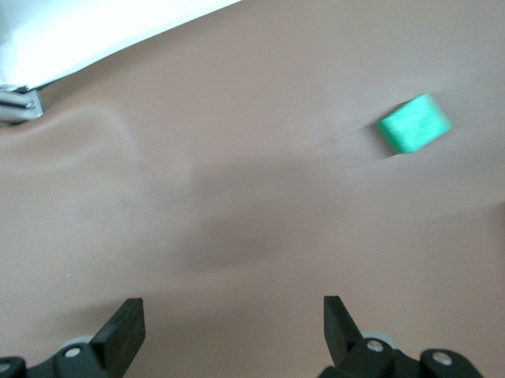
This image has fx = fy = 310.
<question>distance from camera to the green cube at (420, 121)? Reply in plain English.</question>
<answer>Estimated at 13.3 inches.</answer>
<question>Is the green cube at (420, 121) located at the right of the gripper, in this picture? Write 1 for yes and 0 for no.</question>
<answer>1</answer>
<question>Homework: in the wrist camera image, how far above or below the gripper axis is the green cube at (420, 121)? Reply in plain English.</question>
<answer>Target offset 4.5 inches up.</answer>
